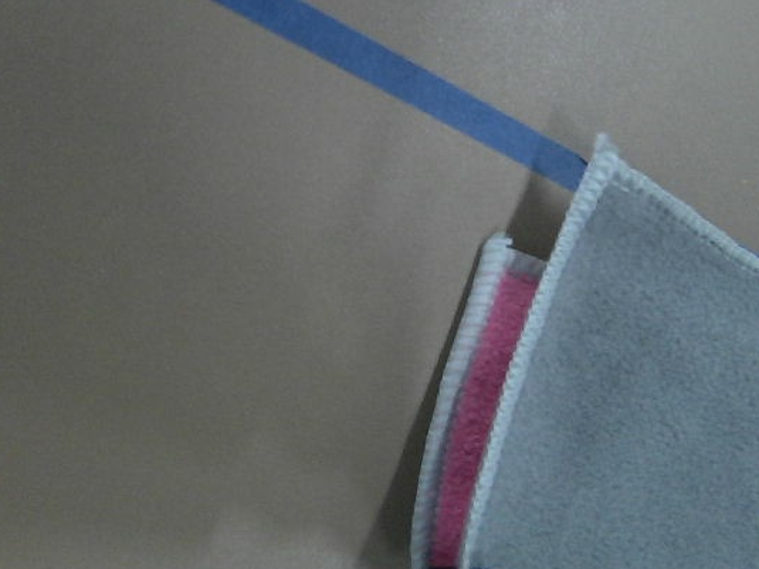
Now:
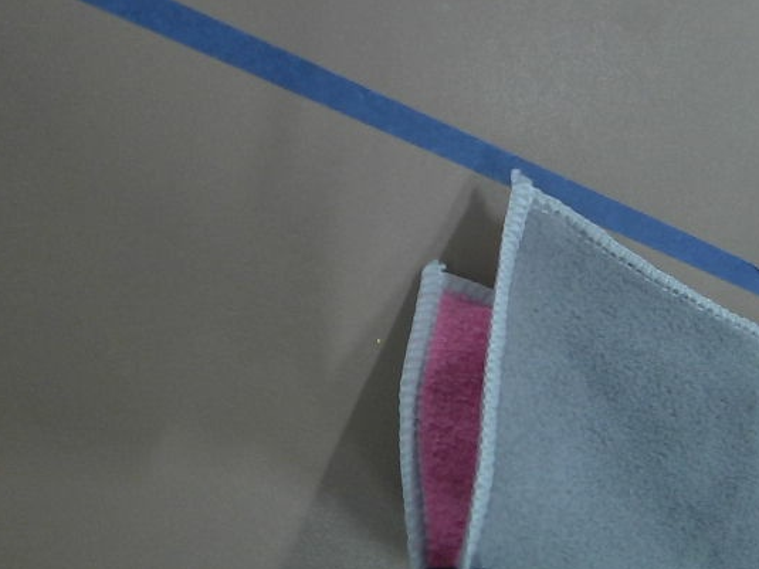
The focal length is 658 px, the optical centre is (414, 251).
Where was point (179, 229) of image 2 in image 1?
out of view
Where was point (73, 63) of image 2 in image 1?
out of view
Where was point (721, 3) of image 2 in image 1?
out of view
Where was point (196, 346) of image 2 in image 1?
out of view
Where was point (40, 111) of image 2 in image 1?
out of view
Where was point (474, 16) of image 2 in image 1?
out of view
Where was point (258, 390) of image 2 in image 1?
out of view
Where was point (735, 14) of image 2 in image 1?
out of view
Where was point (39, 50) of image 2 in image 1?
out of view
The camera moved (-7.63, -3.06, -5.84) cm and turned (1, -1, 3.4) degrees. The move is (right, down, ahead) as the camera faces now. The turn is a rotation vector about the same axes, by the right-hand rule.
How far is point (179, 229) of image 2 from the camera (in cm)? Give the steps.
In image 1: out of view, so can't triangulate
Depth by eye ≈ 17.6 cm
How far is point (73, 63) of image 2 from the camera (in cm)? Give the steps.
In image 1: out of view, so can't triangulate
Depth by eye ≈ 16.8 cm
